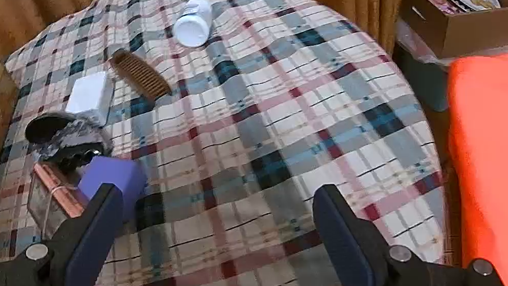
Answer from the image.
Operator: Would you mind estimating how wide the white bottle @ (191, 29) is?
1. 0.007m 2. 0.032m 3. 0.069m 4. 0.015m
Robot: 2
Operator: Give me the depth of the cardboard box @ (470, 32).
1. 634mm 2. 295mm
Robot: 1
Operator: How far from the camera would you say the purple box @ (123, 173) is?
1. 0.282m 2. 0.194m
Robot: 2
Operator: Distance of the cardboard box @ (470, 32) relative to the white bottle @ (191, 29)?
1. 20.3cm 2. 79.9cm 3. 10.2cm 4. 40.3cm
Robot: 2
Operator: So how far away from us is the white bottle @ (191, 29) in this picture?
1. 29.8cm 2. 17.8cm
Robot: 1
